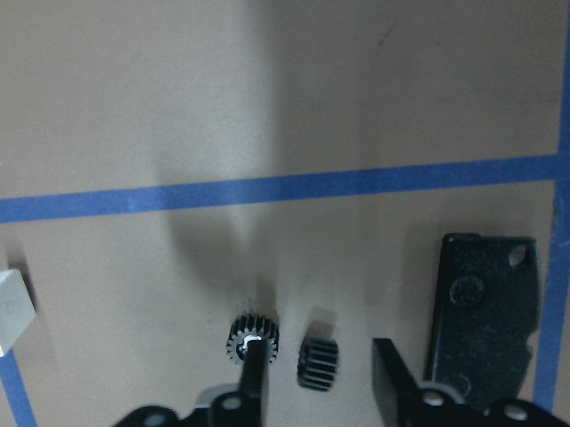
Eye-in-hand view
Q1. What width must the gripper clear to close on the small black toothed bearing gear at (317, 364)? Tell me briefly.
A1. Width-wise, the small black toothed bearing gear at (317, 364) comes in at 1.6 centimeters.

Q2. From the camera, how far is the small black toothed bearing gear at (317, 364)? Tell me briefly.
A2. Measured from the camera, the small black toothed bearing gear at (317, 364) is 16.9 centimeters away.

